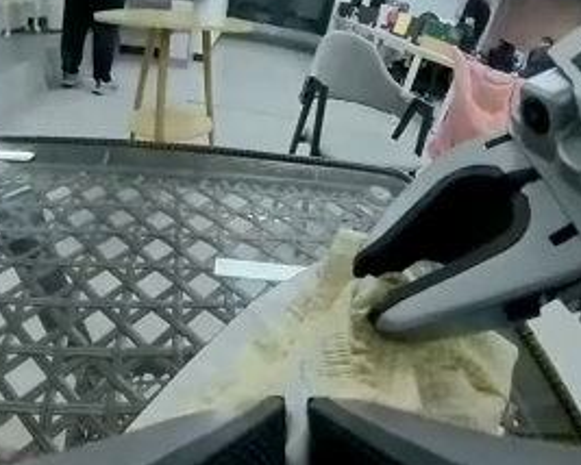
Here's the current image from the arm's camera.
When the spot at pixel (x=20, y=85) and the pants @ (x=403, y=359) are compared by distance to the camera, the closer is the pants @ (x=403, y=359).
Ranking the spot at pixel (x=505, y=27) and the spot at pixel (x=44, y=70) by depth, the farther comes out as the spot at pixel (x=505, y=27).
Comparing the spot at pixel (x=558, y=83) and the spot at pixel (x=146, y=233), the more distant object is the spot at pixel (x=146, y=233).
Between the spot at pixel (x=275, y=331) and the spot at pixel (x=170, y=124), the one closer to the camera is the spot at pixel (x=275, y=331).
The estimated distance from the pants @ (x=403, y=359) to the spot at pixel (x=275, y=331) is 3.6 in.
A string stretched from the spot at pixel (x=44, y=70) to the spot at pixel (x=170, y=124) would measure 73.1 in.
